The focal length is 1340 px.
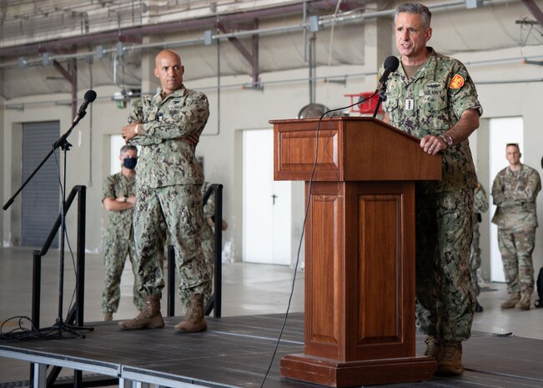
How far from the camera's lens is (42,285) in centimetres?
1884

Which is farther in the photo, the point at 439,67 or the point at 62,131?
the point at 62,131

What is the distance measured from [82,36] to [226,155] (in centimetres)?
408

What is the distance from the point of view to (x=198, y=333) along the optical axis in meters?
8.02

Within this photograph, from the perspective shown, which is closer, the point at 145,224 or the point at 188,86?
the point at 145,224

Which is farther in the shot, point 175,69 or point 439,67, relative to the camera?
point 175,69

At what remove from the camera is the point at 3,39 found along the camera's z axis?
91.4 ft

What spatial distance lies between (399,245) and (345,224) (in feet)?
1.03

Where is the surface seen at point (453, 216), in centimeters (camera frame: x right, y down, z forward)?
(76, 9, 562)

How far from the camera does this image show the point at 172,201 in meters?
7.83

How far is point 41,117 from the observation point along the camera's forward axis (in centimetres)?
2857

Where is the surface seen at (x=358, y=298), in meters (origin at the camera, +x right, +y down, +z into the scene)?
(0.34, 0.41, 5.22)

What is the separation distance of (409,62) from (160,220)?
8.57 feet

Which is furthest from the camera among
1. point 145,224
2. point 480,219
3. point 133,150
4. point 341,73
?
point 341,73

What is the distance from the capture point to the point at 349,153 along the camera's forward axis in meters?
5.10

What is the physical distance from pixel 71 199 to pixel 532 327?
19.0 ft

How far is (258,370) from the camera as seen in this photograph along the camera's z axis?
601cm

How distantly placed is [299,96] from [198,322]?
13505mm

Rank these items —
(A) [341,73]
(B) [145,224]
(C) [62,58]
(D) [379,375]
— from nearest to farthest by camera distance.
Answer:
(D) [379,375]
(B) [145,224]
(A) [341,73]
(C) [62,58]

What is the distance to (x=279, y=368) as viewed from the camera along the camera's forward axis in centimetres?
601

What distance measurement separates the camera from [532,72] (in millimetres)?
16920

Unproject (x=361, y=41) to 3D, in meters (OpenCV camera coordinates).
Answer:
(1.33, -2.25, 19.72)

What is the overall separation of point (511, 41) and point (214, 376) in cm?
1215
